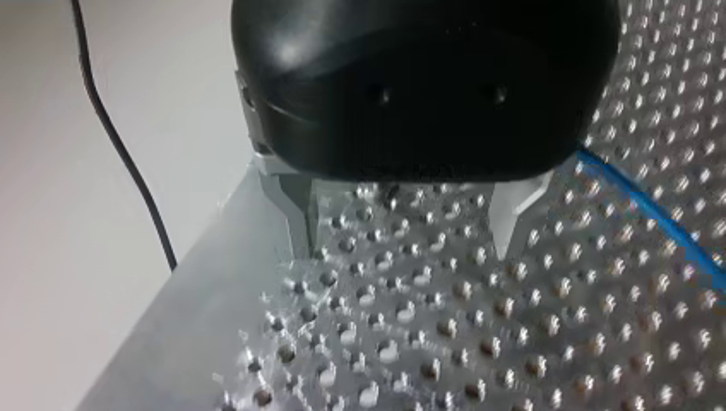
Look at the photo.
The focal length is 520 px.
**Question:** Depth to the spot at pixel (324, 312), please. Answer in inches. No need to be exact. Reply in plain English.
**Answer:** By my estimate, the spot at pixel (324, 312) is 10 inches from the camera.

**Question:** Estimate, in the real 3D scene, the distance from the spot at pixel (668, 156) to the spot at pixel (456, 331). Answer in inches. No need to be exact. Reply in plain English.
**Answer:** Measured in 3D, the distance from the spot at pixel (668, 156) to the spot at pixel (456, 331) is 6 inches.

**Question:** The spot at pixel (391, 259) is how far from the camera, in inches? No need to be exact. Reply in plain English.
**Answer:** The estimated depth of the spot at pixel (391, 259) from the camera is 10 inches.

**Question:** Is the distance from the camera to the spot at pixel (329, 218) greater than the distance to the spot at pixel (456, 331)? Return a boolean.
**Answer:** true

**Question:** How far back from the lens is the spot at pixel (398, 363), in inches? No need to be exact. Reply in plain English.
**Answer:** From where the picture was taken, the spot at pixel (398, 363) is about 9 inches away.

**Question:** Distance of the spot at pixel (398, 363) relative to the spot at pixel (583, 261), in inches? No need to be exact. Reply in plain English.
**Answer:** Between the spot at pixel (583, 261) and the spot at pixel (398, 363), the distance is 4 inches.

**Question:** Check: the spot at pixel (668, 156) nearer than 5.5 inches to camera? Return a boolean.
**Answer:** false

